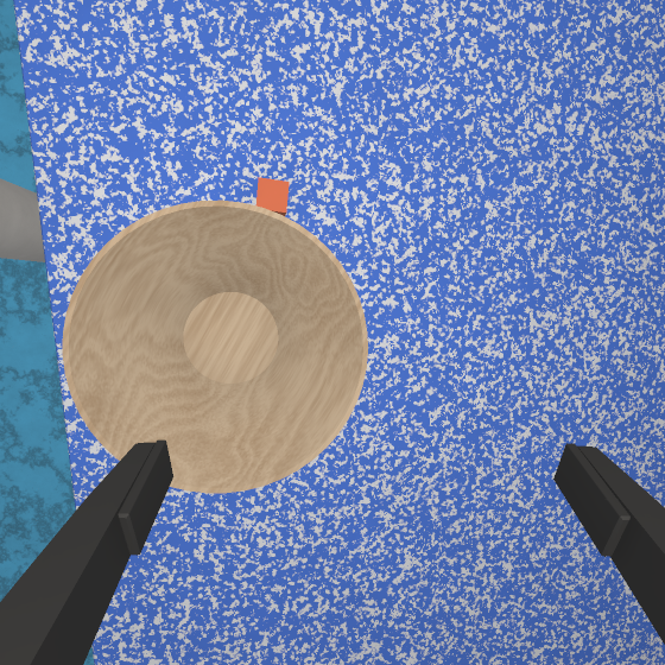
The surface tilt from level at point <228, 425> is 52°.
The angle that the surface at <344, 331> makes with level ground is 55°.
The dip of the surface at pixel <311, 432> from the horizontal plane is 55°.
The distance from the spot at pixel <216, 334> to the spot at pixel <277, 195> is 0.16 meters.
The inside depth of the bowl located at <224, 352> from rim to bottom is 0.10 meters.
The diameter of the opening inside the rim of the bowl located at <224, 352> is 0.25 meters.
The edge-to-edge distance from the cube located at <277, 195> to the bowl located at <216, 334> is 0.05 meters.
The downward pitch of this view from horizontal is 78°.
